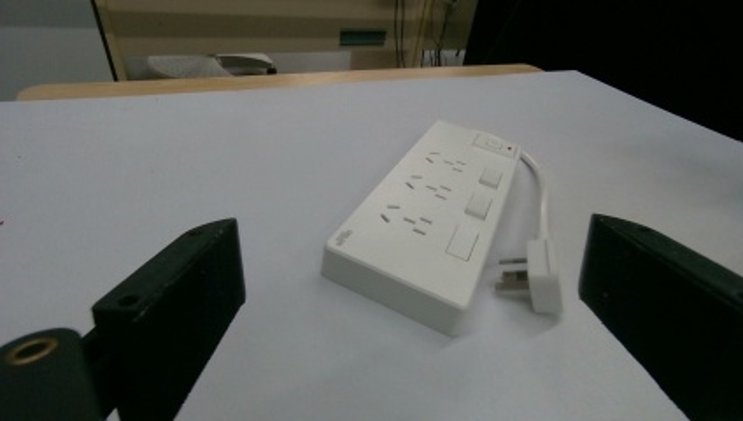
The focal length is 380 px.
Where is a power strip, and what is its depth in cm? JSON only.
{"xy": [409, 248], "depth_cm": 22.2}
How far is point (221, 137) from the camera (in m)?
0.335
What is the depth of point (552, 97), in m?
0.549
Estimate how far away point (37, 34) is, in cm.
101.6
